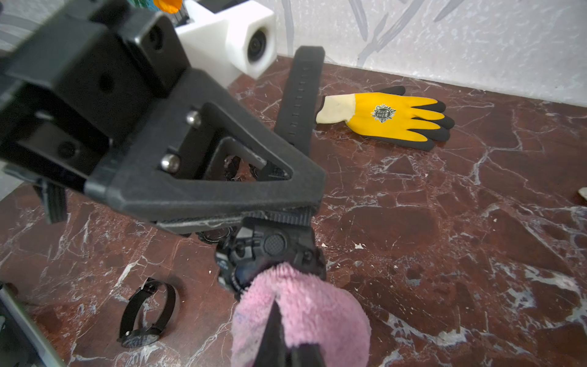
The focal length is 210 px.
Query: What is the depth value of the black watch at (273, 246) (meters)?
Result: about 0.089 m
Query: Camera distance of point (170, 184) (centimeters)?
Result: about 7.9 cm
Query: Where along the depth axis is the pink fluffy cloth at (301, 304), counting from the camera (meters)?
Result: about 0.071 m
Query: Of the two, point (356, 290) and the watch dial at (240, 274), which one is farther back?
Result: point (356, 290)
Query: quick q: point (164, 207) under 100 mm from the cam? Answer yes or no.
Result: yes
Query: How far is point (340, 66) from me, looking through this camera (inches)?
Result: about 20.6 in
